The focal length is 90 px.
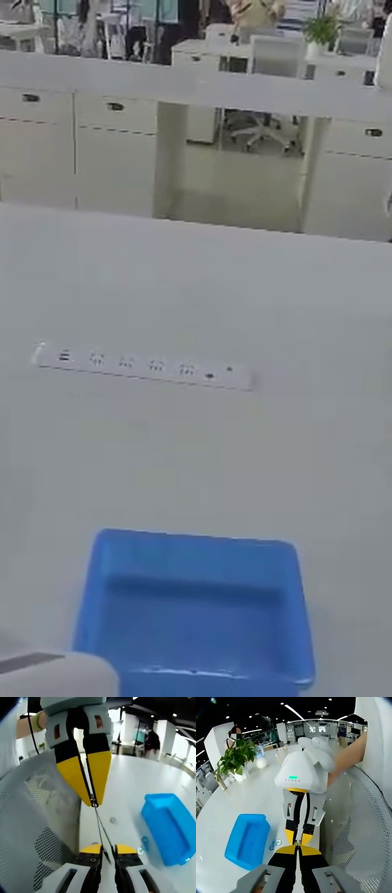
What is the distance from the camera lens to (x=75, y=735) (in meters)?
3.33

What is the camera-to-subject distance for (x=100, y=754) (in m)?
0.07

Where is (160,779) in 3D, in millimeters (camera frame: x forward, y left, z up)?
(371, -331, 92)

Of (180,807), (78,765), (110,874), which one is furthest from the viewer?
(180,807)

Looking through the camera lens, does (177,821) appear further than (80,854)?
Yes

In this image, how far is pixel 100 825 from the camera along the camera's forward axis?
0.588ft

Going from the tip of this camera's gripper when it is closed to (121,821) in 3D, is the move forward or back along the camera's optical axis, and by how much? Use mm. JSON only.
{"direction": "forward", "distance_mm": 67}

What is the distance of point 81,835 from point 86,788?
0.421 ft

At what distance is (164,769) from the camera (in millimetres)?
519

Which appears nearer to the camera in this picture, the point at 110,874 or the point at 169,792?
the point at 110,874

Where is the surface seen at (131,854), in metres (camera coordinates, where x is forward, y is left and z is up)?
(0.067, -0.032, -0.059)

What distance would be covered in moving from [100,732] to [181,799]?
0.42 m

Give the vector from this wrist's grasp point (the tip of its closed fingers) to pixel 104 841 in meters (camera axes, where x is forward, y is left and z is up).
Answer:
(0.031, 0.007, -0.019)

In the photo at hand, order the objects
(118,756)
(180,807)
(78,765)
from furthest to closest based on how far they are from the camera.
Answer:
(118,756) > (180,807) > (78,765)

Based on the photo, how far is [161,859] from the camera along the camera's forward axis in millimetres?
102

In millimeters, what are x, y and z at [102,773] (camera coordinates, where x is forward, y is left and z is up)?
(70, -3, 18)

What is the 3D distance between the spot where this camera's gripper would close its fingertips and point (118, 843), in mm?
40

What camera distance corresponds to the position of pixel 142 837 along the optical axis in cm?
15.0

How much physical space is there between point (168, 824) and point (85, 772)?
37.4cm

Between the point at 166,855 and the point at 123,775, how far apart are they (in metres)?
0.34

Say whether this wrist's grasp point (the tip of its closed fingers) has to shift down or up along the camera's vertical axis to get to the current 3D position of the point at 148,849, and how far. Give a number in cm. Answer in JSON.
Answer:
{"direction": "down", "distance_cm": 4.0}

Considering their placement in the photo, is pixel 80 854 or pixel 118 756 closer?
pixel 80 854

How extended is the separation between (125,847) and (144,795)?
0.22 metres

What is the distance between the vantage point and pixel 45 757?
0.16 metres

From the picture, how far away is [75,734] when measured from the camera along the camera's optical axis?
3.30 metres

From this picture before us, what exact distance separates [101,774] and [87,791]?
0.059 ft

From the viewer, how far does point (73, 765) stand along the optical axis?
0.07 metres
